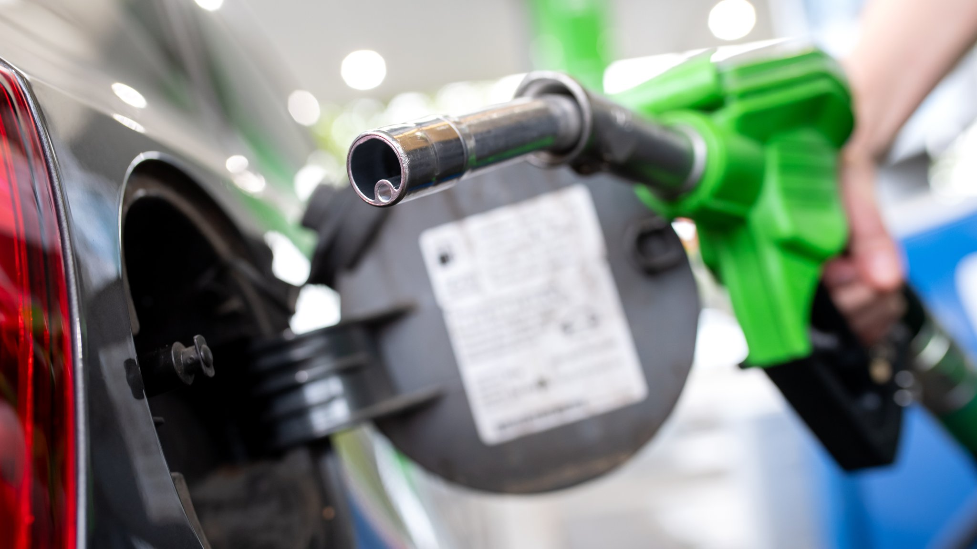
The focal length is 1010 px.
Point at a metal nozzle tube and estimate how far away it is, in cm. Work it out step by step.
Location: (523, 134)
Endpoints: (347, 157), (699, 137)
Size in pixels = √((699 - 347)² + (157 - 137)²) = 353 px
True size ≈ 12.5 cm
Depth = focal length × true size / size in pixels = 1010 × 12.5 / 353 = 35.8 cm
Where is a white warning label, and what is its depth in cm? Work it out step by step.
Location: (534, 314)
Endpoints: (500, 208), (566, 421)
Size in pixels = √((566 - 500)² + (421 - 208)²) = 223 px
True size ≈ 10.7 cm
Depth = focal length × true size / size in pixels = 1010 × 10.7 / 223 = 48.5 cm
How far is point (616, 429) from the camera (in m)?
0.484
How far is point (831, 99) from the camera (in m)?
0.547
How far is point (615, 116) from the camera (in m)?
0.391
